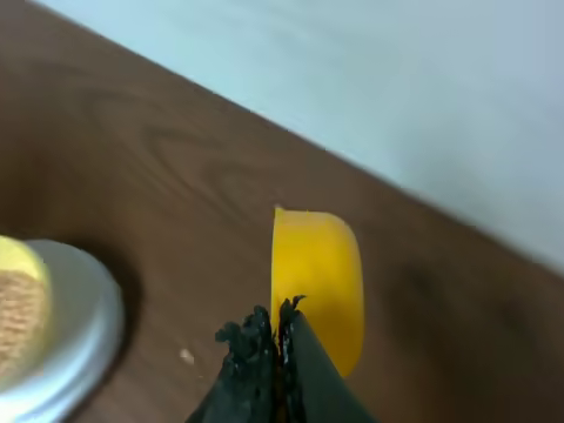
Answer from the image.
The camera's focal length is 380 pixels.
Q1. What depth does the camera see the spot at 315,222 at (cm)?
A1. 13.3

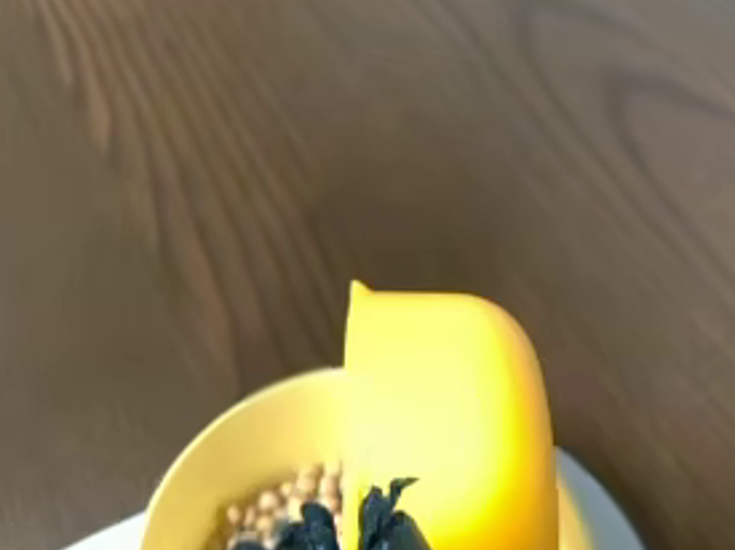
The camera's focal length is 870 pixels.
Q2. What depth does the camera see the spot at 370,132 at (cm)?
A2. 44.1

